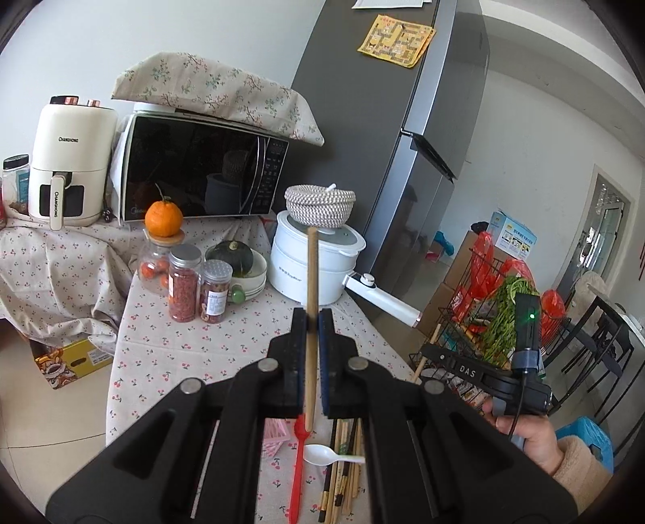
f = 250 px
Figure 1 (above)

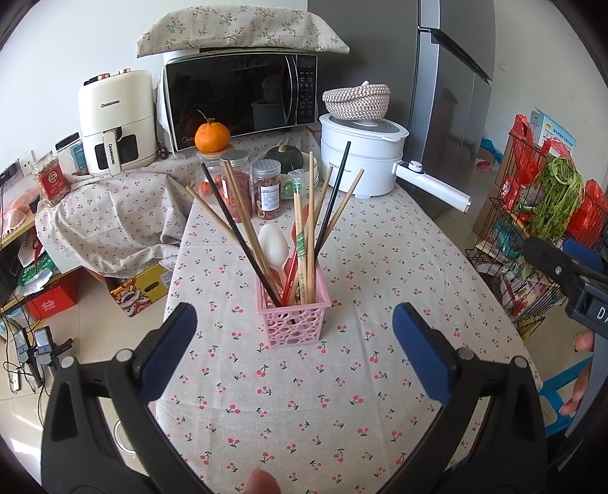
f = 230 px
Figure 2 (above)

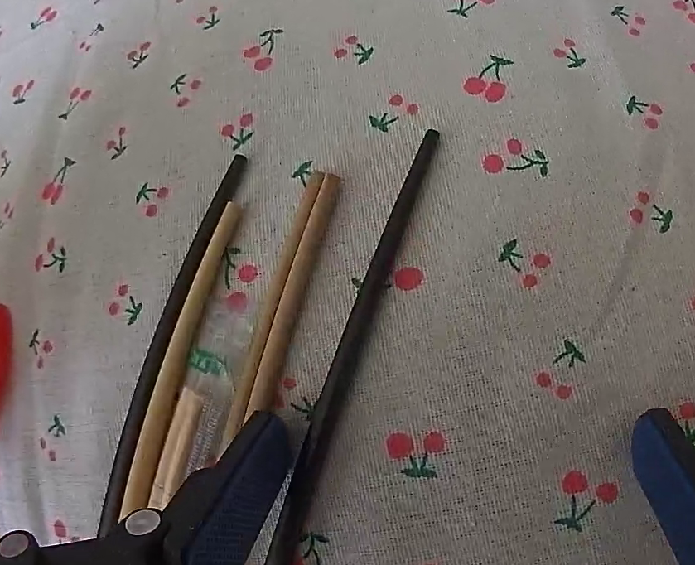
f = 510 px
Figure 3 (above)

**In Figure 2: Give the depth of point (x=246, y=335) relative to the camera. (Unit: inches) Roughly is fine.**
12 in

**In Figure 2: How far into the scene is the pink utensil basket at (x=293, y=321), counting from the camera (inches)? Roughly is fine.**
10 in

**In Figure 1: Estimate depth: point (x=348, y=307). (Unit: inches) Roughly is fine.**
26 in

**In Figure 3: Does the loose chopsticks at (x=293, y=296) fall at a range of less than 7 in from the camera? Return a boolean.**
true

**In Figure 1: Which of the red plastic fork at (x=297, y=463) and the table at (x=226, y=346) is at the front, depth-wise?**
the red plastic fork

